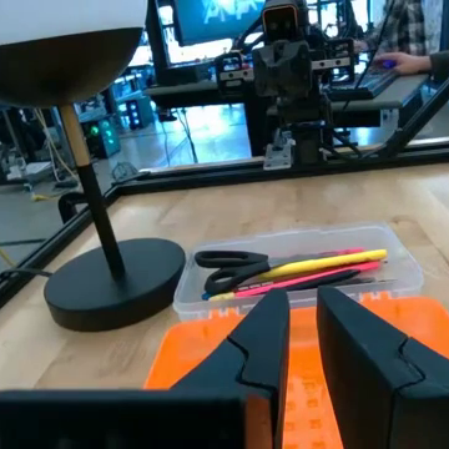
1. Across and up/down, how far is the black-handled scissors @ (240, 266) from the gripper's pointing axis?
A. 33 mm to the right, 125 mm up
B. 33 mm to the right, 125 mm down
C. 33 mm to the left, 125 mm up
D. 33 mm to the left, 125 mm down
D
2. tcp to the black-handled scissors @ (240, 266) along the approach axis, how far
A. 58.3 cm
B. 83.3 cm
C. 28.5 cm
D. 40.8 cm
C
